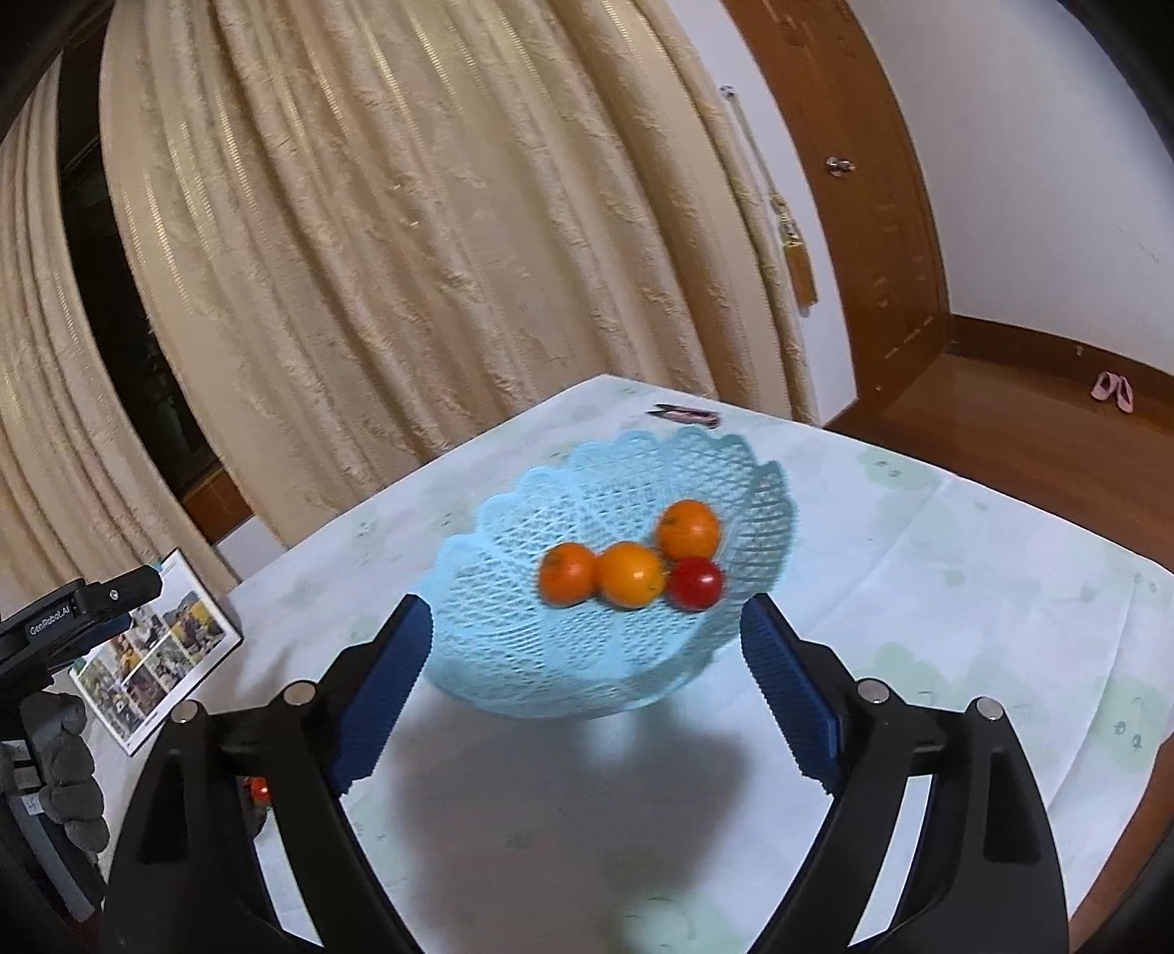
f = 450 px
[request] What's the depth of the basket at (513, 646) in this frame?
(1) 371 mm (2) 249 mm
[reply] 2
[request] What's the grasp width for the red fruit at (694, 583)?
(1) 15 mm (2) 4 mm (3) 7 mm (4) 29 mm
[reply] 4
